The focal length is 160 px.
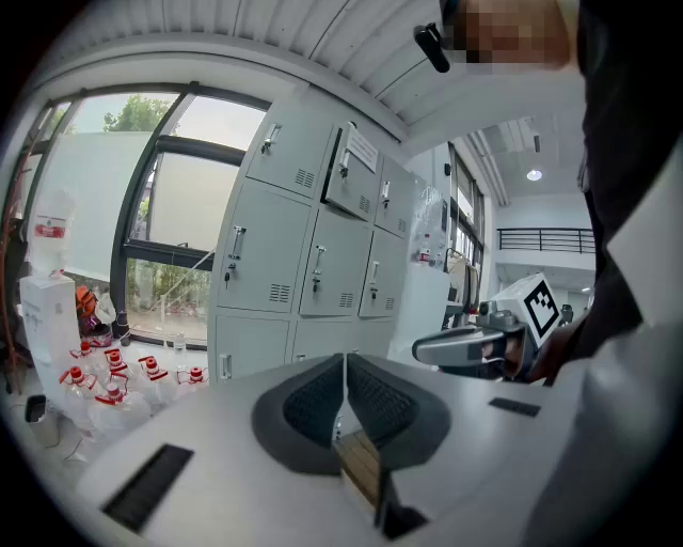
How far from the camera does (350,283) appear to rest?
70.8cm

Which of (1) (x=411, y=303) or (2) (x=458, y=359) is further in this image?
(1) (x=411, y=303)

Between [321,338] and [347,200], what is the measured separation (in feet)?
1.933

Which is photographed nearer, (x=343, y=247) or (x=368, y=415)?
(x=368, y=415)

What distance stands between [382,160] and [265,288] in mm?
854

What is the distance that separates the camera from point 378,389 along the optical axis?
7.0cm

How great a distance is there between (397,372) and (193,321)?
1.535 metres

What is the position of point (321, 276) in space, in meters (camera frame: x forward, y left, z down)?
(0.633, 0.079, 0.010)

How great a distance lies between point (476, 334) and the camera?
0.510ft

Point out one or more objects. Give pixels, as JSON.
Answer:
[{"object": "red label", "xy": [50, 225]}, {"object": "water jug", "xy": [44, 255]}]

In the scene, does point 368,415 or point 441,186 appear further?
point 441,186

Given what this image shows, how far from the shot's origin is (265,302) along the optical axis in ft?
1.750

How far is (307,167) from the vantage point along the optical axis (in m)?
0.565

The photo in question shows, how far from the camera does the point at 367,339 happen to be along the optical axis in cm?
79.0

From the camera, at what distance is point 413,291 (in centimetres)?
89.3

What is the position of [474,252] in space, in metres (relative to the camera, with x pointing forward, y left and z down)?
(3.578, -3.547, -0.564)

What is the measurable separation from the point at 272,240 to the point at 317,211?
0.210 metres

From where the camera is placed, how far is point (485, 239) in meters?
3.919
